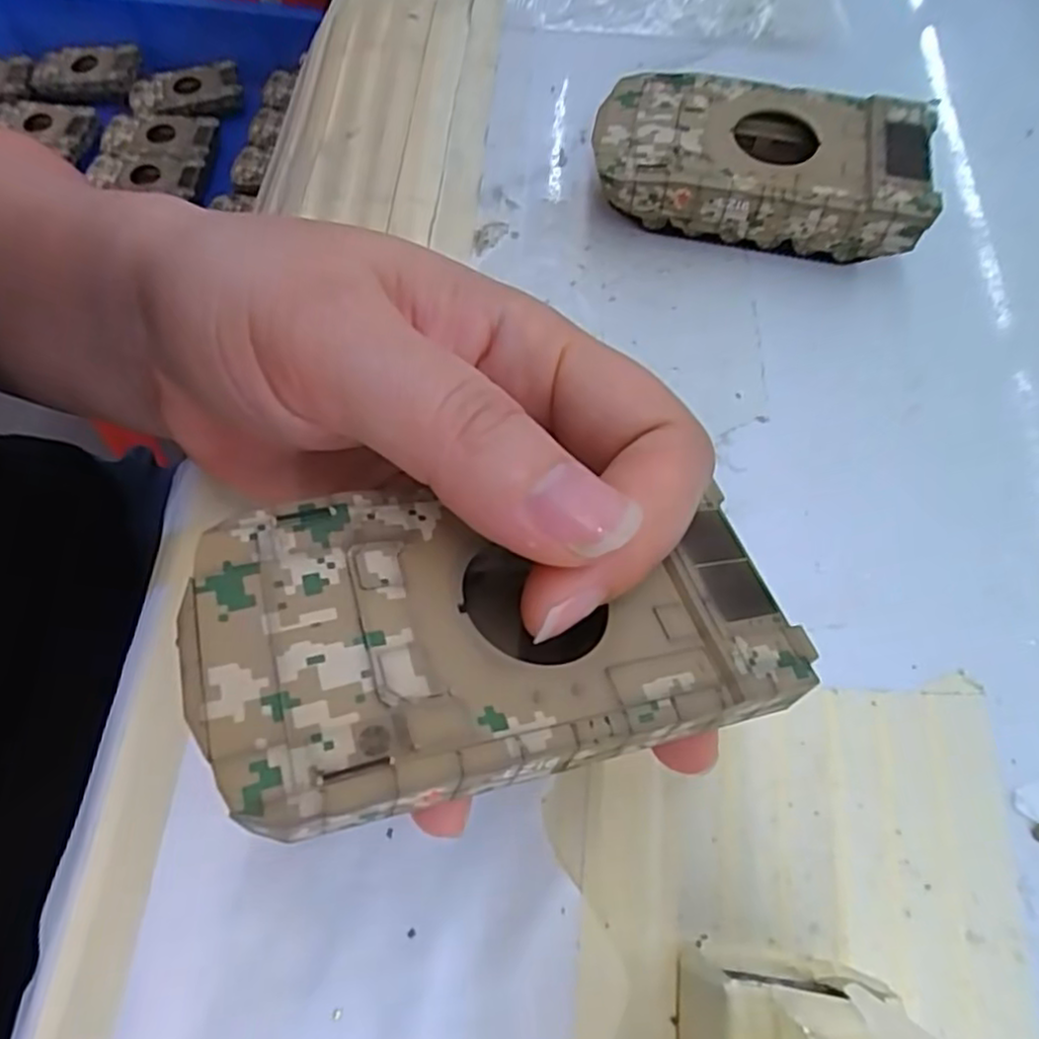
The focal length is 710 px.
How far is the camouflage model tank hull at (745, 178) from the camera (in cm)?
21.9
